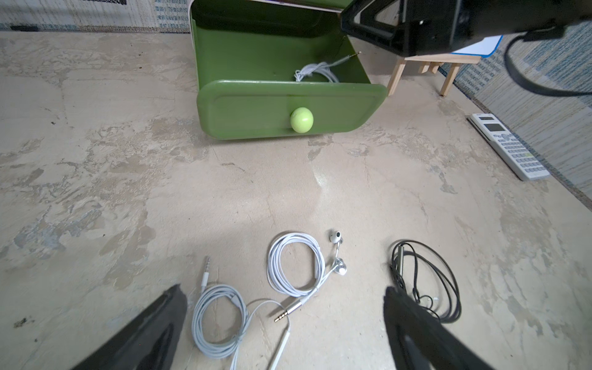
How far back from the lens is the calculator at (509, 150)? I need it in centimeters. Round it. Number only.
44
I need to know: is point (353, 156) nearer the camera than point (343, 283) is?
Nope
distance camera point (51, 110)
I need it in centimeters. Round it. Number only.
27
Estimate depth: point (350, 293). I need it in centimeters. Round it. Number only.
23
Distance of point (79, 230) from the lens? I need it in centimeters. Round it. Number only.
21
